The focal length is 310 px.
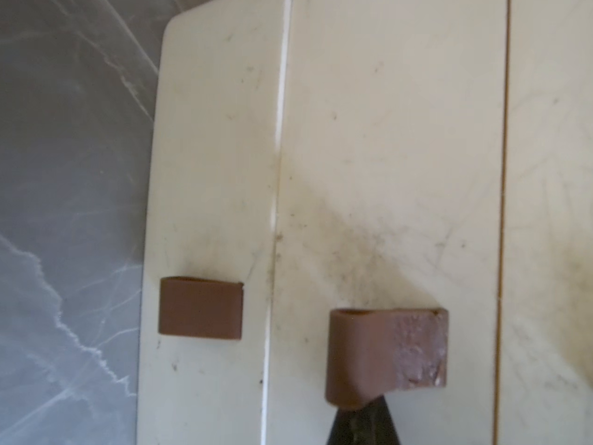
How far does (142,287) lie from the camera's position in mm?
163

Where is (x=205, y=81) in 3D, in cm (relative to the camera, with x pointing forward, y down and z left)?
(14.6, -5.7, 3.7)

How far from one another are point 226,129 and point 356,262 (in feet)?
0.25

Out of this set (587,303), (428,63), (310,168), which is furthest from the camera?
(310,168)

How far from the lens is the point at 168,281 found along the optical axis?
13.5cm

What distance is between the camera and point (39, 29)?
134mm

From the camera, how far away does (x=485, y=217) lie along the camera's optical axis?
0.07 m

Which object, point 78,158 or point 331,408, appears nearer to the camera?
point 331,408

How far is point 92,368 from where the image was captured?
148 mm

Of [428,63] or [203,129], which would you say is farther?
[203,129]

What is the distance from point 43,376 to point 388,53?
16.4 cm

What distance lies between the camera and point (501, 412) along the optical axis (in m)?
0.07

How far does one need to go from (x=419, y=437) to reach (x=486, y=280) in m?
0.05

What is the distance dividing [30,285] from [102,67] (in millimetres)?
84

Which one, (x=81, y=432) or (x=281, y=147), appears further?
(x=81, y=432)

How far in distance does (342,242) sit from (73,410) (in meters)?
0.13

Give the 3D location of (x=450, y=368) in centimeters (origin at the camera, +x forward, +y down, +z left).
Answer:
(7.7, 3.7, -4.2)

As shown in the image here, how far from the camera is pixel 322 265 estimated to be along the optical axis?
0.346 feet

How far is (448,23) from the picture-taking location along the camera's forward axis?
0.09m

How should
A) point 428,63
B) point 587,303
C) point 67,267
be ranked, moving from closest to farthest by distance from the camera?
point 587,303
point 428,63
point 67,267

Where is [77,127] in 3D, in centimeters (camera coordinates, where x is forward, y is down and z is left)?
(14.3, -3.5, 8.3)

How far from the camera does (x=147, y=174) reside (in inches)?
6.46
